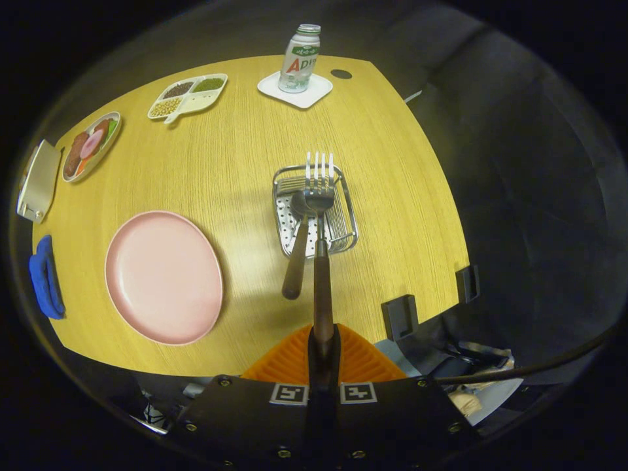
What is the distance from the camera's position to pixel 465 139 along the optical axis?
421 mm

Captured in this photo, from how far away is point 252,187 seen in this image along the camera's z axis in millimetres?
294

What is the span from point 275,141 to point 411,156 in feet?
0.866

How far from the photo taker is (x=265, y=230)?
287mm

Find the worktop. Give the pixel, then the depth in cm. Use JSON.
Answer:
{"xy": [244, 163], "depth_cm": 29.7}

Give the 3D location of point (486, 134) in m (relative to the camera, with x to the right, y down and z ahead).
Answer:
(0.448, -0.316, 0.345)

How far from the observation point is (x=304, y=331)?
0.122m

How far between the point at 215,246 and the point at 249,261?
2.16 inches

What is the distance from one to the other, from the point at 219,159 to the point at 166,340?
324 millimetres

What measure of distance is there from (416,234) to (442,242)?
0.220 ft

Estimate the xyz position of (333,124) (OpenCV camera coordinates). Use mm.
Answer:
(32, -239, 342)

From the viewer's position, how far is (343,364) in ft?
0.279

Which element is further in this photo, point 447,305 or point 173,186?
point 447,305

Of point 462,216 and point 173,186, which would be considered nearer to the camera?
point 173,186

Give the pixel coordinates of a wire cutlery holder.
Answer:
(348, 226)

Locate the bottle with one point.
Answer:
(299, 57)

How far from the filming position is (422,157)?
0.371m

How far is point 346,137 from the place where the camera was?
0.341m

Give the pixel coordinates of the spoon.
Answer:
[297,243]

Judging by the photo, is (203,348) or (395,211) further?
(395,211)

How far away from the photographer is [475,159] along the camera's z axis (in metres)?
0.425

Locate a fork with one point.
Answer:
(321, 195)
